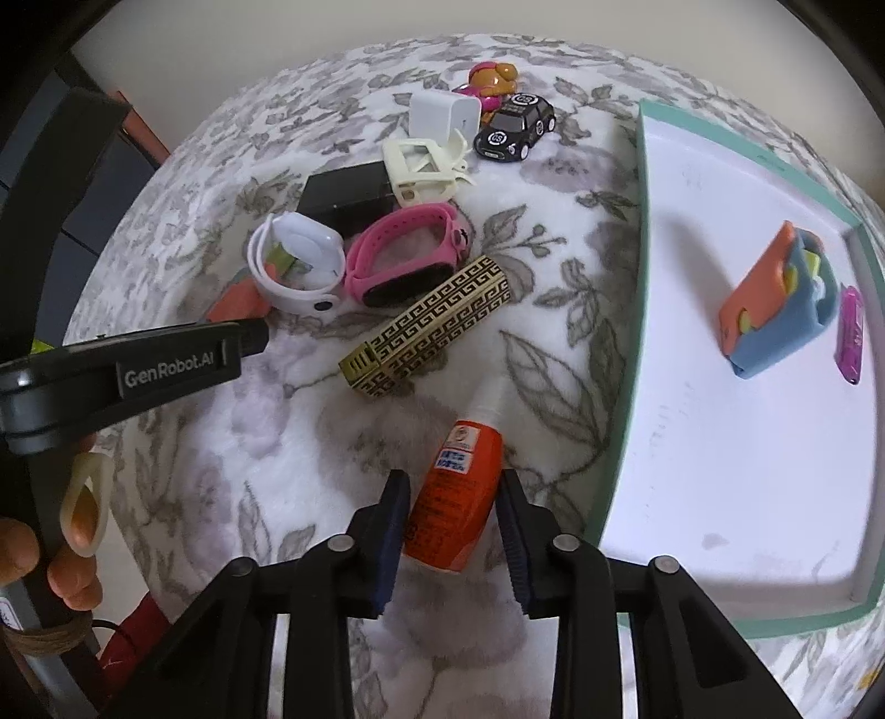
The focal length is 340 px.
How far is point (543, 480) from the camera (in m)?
0.128
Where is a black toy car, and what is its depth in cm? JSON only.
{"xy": [524, 118], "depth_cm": 15.6}
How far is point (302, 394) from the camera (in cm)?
16.1
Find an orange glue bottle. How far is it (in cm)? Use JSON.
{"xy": [453, 505], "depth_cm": 10.4}
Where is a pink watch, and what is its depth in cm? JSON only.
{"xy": [401, 283], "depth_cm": 14.9}
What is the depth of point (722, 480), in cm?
10.8
